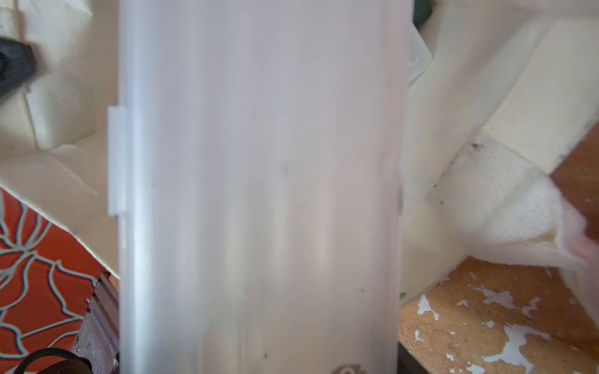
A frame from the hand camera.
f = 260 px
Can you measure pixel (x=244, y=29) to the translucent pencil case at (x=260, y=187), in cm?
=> 3.5 cm
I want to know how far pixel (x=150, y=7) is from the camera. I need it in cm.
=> 5.8 cm
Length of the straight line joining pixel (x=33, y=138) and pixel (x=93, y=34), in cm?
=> 7.5 cm
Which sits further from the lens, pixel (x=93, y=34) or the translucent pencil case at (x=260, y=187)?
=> Pixel (x=93, y=34)
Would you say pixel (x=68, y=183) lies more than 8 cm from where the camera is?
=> Yes
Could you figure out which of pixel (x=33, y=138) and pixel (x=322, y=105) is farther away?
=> Pixel (x=33, y=138)
